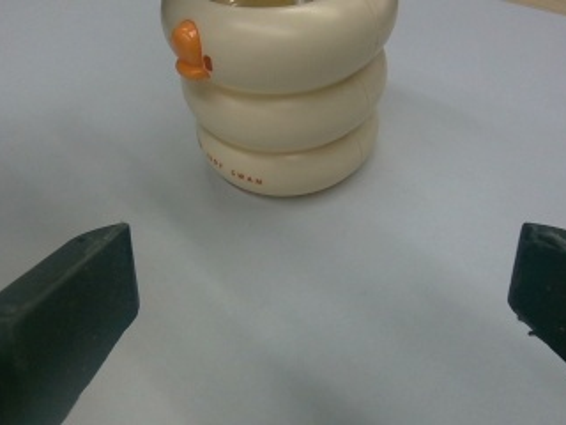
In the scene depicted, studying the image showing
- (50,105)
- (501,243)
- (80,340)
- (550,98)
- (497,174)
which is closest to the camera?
(80,340)

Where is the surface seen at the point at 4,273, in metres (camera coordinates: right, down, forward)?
(-0.141, 0.031, 0.194)

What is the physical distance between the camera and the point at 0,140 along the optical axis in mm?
257

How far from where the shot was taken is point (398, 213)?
20.0cm

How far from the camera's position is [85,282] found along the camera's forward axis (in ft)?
0.23

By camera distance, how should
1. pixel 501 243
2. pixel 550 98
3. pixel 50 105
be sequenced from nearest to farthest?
pixel 501 243 < pixel 550 98 < pixel 50 105

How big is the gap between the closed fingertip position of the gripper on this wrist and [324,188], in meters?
0.09

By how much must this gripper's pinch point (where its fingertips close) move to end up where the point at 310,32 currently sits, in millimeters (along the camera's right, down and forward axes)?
(0, -70, 24)

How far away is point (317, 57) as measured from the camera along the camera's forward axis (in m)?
0.14

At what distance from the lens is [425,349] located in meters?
0.16

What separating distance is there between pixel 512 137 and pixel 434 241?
0.09 metres

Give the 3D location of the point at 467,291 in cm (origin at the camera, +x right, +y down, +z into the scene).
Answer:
(8.3, 3.5, 17.1)

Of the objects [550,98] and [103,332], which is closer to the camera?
[103,332]

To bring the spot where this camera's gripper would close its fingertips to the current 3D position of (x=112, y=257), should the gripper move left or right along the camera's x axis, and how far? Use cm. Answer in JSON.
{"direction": "left", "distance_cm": 4.5}

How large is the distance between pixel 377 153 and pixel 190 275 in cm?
12.7

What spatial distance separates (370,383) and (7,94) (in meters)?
0.32

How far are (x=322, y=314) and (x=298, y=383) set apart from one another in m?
0.03

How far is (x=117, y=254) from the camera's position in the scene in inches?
3.18

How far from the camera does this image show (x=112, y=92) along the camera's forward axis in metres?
0.28

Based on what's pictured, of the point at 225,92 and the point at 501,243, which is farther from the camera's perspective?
the point at 501,243

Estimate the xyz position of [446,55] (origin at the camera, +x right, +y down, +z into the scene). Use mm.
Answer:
(121, -116, 282)

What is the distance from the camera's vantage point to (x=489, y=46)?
0.935ft

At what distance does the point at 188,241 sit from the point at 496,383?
0.15 m

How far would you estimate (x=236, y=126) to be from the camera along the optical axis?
16.9 centimetres

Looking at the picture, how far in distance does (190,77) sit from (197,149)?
0.09 m

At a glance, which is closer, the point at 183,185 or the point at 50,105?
the point at 183,185

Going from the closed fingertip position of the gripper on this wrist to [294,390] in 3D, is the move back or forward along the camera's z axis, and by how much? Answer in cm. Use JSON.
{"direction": "forward", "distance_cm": 3.9}
